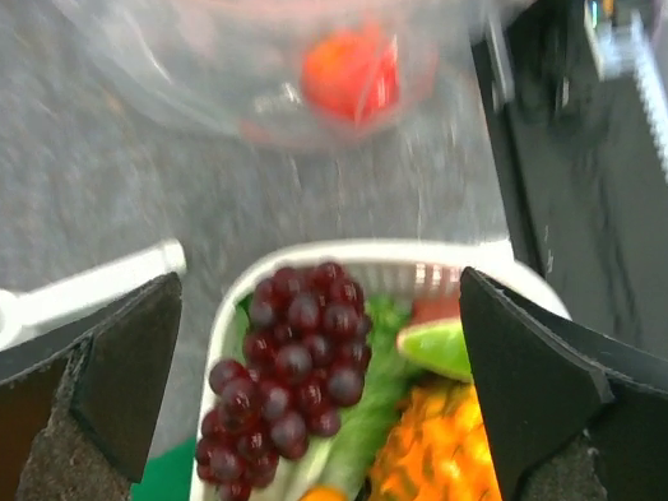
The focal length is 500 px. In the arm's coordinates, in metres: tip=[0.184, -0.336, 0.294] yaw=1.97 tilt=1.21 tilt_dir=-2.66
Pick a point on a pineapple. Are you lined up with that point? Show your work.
Pineapple: pixel (432, 476)
Where the gripper would land if lowered straight down: (384, 340)
Offset right in the picture ~ 0.027 m
Offset up in the picture ~ -0.073 m
Picture right, in the arm's axes = (cos(yaw), sin(yaw)) = (cos(1.97), sin(1.97)) = (-0.389, 0.921)
Picture up, in the arm's axes = (-sin(yaw), cos(yaw)) = (-0.921, -0.389)
Move = offset right * picture right + offset up * picture up = 0.027 * (-0.389, 0.921) + (-0.073) * (-0.921, -0.389) = (0.057, 0.053) m
Goal = tip + move = (0.184, -0.336) + (0.057, 0.053) = (0.241, -0.283) m
Length of the move = sqrt(0.057**2 + 0.053**2) = 0.078 m
Lined up (within 0.02 m)? 0.078 >= 0.02, so no
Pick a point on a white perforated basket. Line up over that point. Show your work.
White perforated basket: pixel (398, 268)
Where the gripper would land if lowered straight down: (384, 340)
Offset right in the picture ~ 0.010 m
Offset up in the picture ~ 0.050 m
Picture right, in the arm's axes = (cos(yaw), sin(yaw)) = (cos(1.97), sin(1.97)) = (-0.389, 0.921)
Picture up, in the arm's axes = (-sin(yaw), cos(yaw)) = (-0.921, -0.389)
Move = offset right * picture right + offset up * picture up = 0.010 * (-0.389, 0.921) + 0.050 * (-0.921, -0.389) = (-0.050, -0.010) m
Goal = tip + move = (0.184, -0.336) + (-0.050, -0.010) = (0.134, -0.346) m
Length of the move = sqrt((-0.050)**2 + (-0.010)**2) = 0.051 m
Lined up before the move (within 0.02 m)? 0.051 >= 0.02, so no
